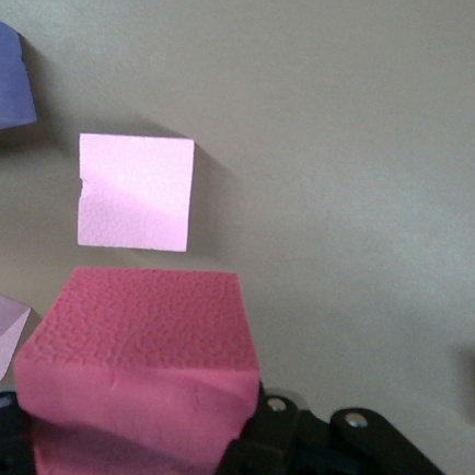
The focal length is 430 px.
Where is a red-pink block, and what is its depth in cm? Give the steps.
Position in the image: (139, 357)
Endpoints: (14, 361), (258, 370)
Size in pixels = sqrt((258 - 14)^2 + (370 - 361)^2) = 244 px
True size: about 5.8 cm
Distance = focal length * true size / size in pixels = 430 * 5.8 / 244 = 10.2 cm
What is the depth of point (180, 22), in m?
0.27
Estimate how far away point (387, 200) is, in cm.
28.3
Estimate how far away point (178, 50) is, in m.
0.27
